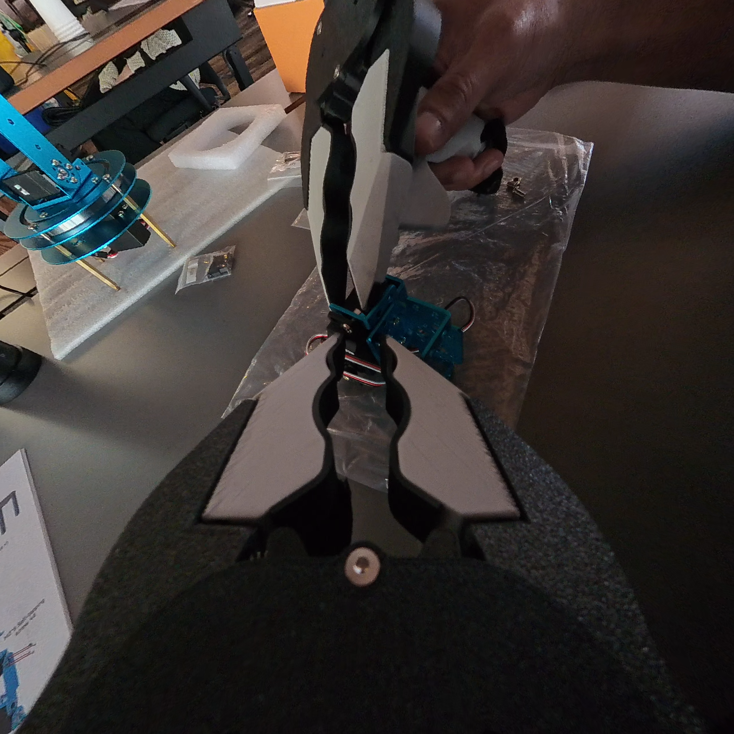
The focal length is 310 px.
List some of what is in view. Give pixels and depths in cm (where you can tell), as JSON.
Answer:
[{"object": "white manual", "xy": [23, 564], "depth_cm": 19.7}, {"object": "grey table", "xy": [159, 377], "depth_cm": 24.5}, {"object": "blue metal bracket", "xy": [413, 325], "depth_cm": 15.2}, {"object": "foam sheet", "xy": [190, 210], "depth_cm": 35.2}, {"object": "clear plastic bag", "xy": [496, 254]}]

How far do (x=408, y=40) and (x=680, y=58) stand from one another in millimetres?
181

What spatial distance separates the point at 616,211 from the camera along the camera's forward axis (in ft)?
0.670

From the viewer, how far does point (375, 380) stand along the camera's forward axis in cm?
17.9

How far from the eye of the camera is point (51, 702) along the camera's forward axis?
4.1cm

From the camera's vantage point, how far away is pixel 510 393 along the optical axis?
0.552 feet

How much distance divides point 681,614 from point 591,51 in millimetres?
276

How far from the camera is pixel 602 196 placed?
0.213 meters

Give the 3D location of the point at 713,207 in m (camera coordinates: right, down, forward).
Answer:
(0.211, -0.097, 0.187)

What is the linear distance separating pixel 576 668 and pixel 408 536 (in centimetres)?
11.6

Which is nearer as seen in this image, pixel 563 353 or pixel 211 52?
pixel 563 353

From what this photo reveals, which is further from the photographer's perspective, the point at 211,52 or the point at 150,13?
the point at 211,52

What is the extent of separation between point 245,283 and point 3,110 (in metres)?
0.192

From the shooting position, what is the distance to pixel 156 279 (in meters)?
0.306

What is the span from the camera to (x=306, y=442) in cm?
8.0

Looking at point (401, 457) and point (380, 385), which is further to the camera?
point (380, 385)

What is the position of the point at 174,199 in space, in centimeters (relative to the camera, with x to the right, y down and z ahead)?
(-23.4, -20.3, 37.4)

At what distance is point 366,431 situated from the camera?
179mm
